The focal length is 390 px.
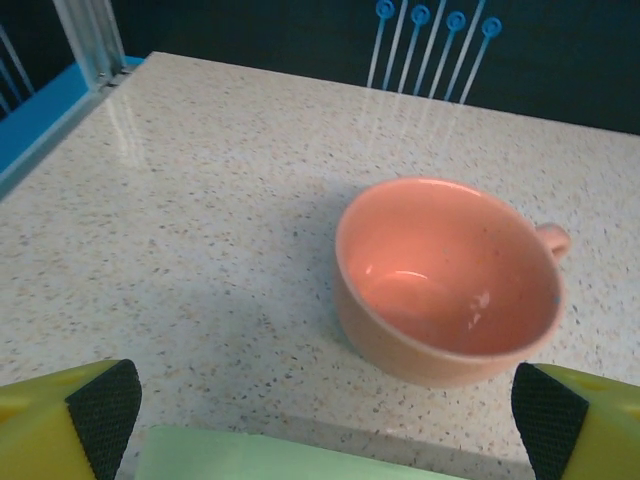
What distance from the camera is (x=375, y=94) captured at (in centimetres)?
44.9

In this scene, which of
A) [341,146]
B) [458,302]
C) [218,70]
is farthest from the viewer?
[218,70]

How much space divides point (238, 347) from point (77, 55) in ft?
1.347

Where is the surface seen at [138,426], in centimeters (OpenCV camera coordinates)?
(-9.5, 9.8, 20.1)

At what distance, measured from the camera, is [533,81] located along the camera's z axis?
1.397 feet

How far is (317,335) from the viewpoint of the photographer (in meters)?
0.245

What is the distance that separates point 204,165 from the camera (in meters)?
0.339

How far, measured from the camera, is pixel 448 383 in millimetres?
185

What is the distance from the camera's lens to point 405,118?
422 millimetres

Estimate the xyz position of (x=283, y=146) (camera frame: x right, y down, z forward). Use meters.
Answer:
(-0.034, -0.088, 0.368)

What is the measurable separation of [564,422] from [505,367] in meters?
0.103

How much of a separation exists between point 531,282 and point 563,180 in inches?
8.88

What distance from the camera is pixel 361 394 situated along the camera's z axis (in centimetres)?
22.4

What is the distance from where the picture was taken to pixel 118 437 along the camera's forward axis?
3.37 inches

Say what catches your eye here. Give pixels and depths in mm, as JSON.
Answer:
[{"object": "orange cup", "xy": [450, 280], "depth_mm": 251}]

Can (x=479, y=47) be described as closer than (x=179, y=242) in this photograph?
No

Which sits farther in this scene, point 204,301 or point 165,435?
point 204,301

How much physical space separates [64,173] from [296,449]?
0.282 meters
